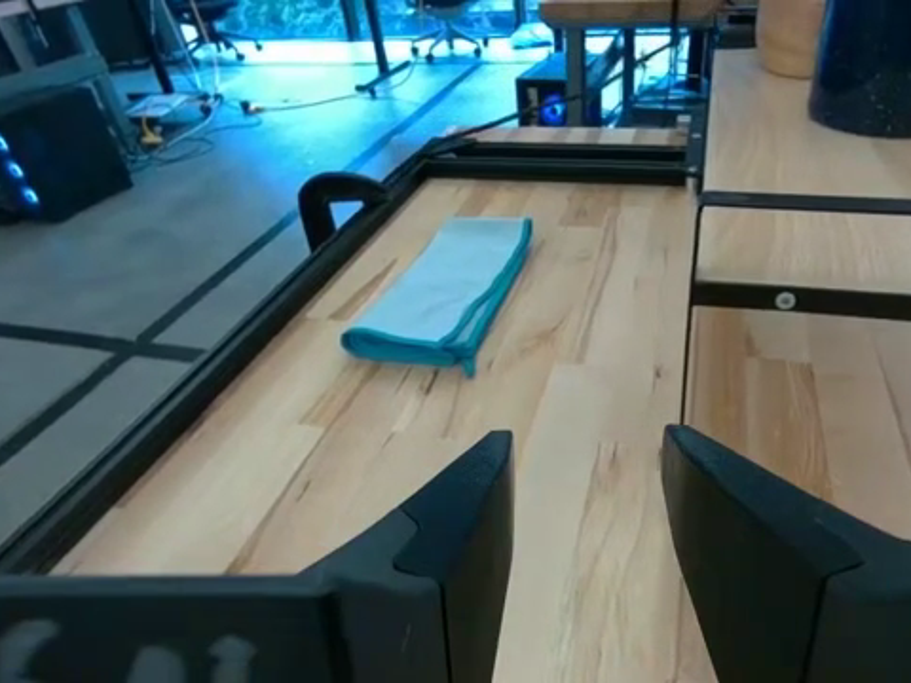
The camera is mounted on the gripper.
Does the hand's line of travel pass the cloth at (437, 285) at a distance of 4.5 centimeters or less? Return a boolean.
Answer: false
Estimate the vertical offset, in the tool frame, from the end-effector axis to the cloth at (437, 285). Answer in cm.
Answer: 7.0 centimeters down
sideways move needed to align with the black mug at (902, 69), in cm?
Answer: 19.1 centimeters to the right
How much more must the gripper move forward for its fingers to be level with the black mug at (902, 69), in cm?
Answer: 26.5 centimeters
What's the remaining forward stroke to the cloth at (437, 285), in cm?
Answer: 39.9 centimeters
